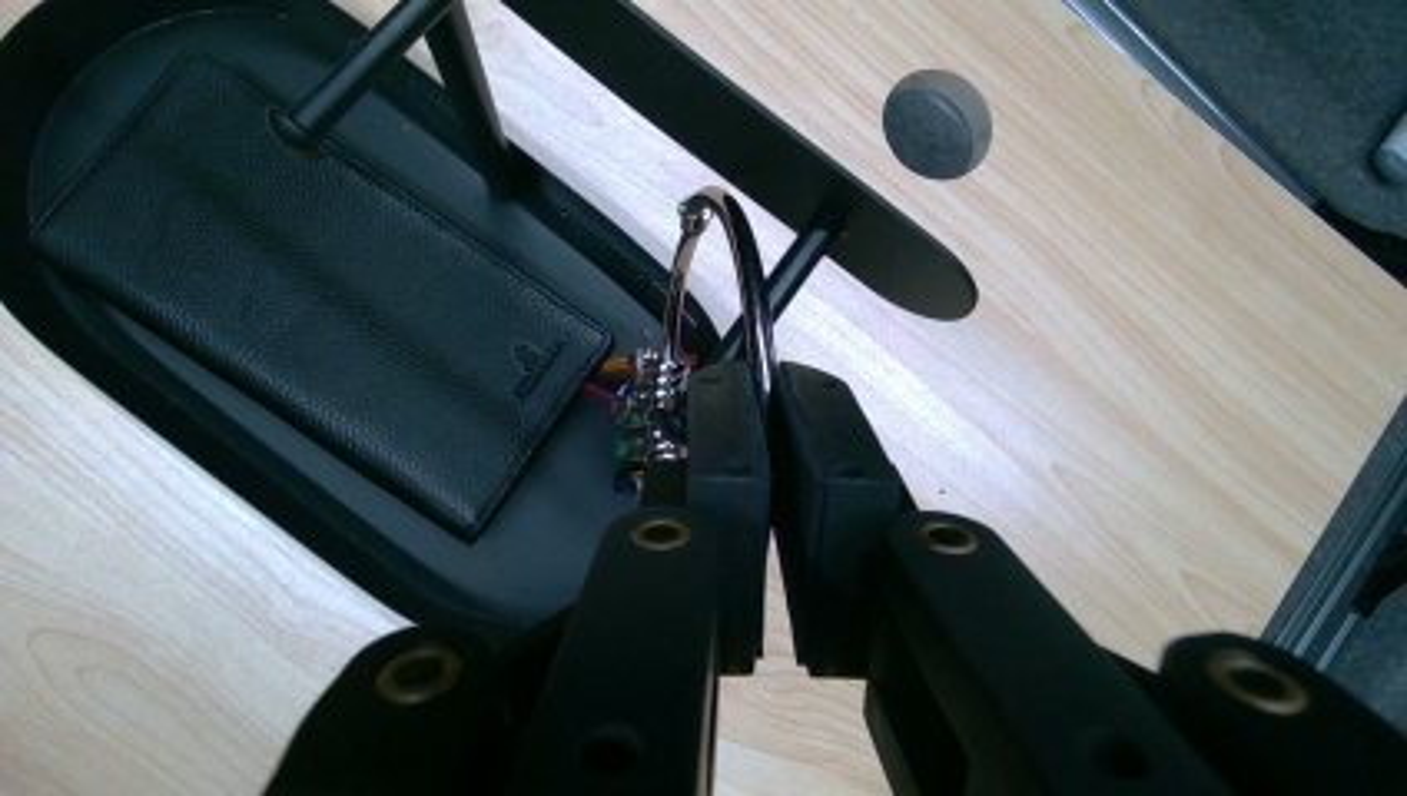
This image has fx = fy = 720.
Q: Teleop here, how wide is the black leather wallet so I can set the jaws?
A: About 8.9 centimeters
